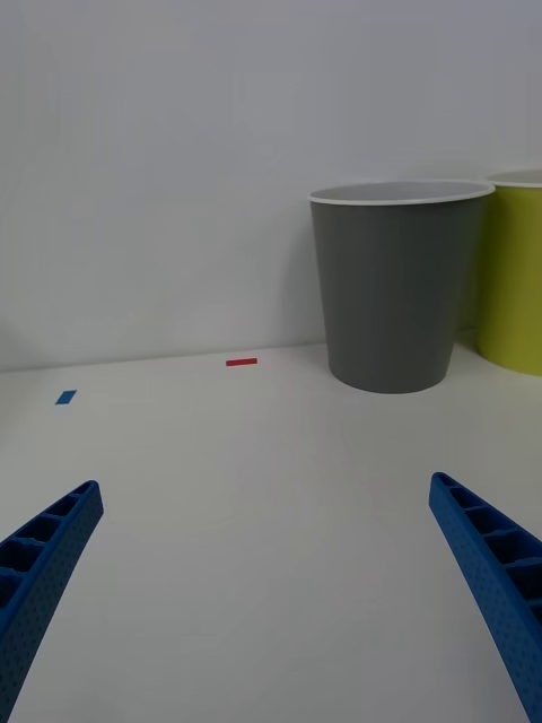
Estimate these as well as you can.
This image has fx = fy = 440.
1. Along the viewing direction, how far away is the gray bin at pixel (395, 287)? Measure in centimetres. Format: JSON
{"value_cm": 46.4}
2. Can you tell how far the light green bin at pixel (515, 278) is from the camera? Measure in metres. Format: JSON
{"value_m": 0.526}
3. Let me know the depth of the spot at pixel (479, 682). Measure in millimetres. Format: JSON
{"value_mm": 251}
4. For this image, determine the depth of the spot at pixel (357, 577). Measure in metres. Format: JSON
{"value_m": 0.315}
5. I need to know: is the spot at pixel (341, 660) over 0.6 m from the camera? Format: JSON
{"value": false}
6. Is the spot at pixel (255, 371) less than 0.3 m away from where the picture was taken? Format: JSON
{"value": false}
